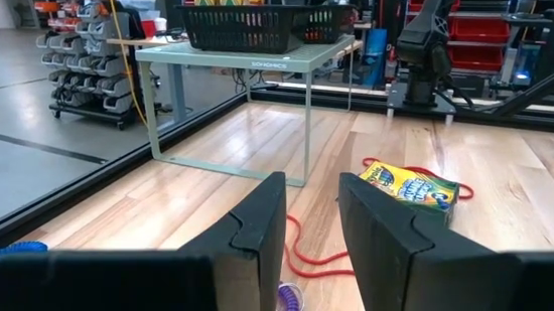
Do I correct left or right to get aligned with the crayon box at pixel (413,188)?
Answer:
right
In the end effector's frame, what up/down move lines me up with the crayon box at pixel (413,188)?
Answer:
down by 121 millimeters
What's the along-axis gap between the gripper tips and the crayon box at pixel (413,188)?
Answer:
212 millimeters
